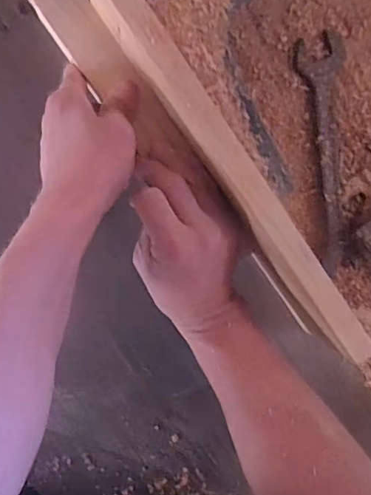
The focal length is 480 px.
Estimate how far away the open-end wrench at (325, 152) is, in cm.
44.2
